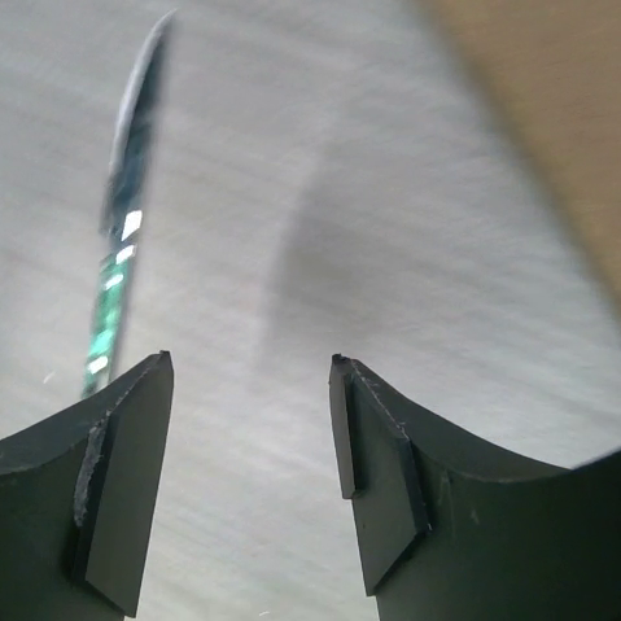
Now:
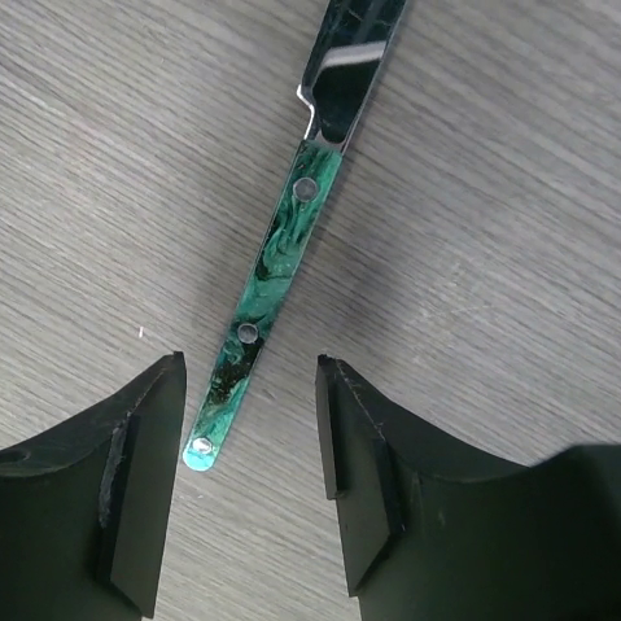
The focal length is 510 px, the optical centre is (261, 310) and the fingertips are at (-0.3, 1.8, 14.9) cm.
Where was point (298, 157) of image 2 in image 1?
[102, 267]
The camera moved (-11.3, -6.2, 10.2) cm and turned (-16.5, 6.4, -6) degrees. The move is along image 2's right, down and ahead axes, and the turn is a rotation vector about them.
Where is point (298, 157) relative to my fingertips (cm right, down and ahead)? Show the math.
In image 1: (102, 267)
Lens distortion: small
With the camera's turn undone = (102, 267) rotated by (16.5, -6.4, 6) degrees = (36, 83)
Disparity in x = 36 - 298 = -262 px
Pixels from centre = 36 - 261 = -225 px
Depth = (focal length × move right - pixels from centre × move ahead) / disparity = (510 × (-11.3) - (-225) × 10.2) / (-262) = (-5763 - (-2295)) / (-262) = -3468 / (-262) = 13.2 cm
Right of the camera = (x - centre x) × depth / focal length = (298 - 261) × 13.2 / 510 = 1.0 cm
Down from the camera = (y - centre y) × depth / focal length = (157 - 310) × 13.2 / 510 = -4.0 cm
Offset = (right, down, depth) - fingertips = (1.0, -4.0, 13.2) - (-0.3, 1.8, 14.9) = (1.3, -5.8, -1.7) cm
If I closed now, would that point be between the fingertips? no
